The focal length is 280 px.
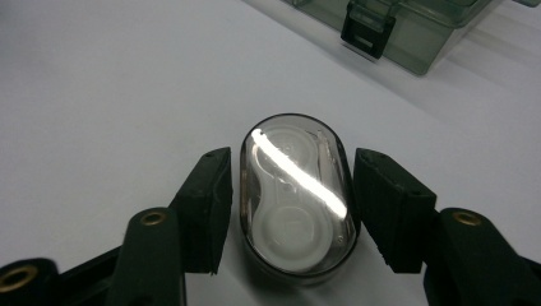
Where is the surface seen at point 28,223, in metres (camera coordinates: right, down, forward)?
(-0.094, 0.027, 0.108)

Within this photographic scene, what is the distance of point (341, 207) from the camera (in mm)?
88

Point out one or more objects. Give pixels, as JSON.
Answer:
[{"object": "small oval clear plastic case", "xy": [295, 196]}]

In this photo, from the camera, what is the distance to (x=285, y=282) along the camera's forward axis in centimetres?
9.8

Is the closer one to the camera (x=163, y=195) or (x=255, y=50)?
(x=163, y=195)

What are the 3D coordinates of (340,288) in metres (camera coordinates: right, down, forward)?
(0.025, 0.048, 0.097)

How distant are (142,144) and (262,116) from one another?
0.191 ft

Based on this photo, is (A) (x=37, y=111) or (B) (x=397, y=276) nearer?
(B) (x=397, y=276)

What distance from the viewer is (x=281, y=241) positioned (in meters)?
0.09

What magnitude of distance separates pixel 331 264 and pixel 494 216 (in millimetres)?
79

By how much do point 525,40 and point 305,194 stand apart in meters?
0.19

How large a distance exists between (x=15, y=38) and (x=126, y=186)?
0.14 meters

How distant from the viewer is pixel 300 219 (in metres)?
0.09

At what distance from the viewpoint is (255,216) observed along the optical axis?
0.302ft

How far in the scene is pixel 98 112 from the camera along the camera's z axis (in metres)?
0.14

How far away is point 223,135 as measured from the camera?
132 mm

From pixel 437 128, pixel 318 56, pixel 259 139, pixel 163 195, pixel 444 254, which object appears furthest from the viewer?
pixel 318 56

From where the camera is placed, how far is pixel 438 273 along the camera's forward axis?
0.209 feet
